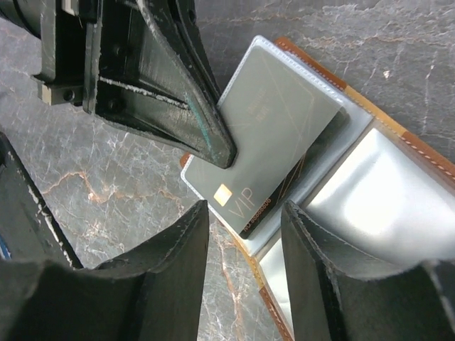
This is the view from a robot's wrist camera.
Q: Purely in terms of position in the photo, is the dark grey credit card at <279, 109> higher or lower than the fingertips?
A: higher
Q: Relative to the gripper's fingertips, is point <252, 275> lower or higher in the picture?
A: lower
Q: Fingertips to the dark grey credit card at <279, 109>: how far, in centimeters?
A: roughly 5 centimetres
